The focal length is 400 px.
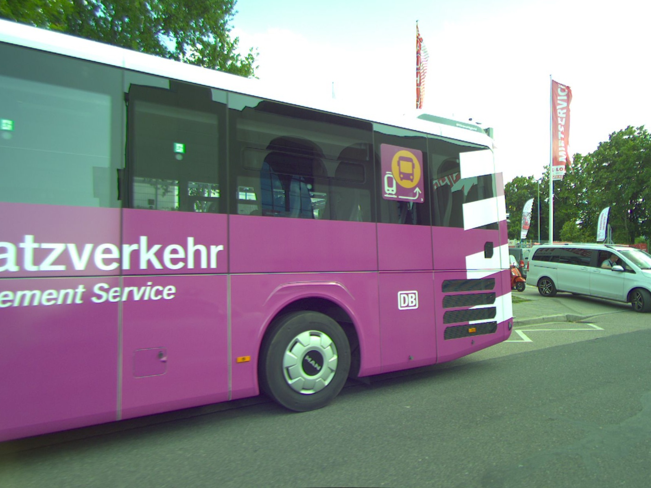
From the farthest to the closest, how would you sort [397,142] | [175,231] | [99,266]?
[397,142] → [175,231] → [99,266]

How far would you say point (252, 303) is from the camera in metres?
3.72

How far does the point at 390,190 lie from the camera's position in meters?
4.63

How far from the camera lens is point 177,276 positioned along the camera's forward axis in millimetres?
3487

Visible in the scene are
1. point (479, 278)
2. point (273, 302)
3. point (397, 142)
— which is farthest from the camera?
point (479, 278)

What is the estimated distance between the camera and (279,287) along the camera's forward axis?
12.7 ft

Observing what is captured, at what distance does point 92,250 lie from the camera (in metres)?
3.20

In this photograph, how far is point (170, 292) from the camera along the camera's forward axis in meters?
3.44

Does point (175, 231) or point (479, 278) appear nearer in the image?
point (175, 231)

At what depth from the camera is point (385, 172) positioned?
4.59m

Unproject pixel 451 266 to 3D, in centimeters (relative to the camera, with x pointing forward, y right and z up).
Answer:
(495, 159, -27)

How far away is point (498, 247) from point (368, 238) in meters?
2.18

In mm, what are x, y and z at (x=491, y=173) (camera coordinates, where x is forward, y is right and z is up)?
(5509, 2335, 953)

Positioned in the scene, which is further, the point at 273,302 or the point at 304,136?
the point at 304,136

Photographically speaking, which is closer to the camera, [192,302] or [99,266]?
[99,266]

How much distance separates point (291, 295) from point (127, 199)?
162cm

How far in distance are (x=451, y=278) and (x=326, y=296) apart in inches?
78.6

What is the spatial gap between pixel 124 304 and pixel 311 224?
1803mm

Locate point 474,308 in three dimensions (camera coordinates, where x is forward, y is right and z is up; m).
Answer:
(5.28, 2.01, -0.84)

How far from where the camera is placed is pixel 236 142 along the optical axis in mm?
3725

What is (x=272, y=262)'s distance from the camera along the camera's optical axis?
153 inches

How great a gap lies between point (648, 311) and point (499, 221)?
859 cm

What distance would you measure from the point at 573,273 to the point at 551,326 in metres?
5.93
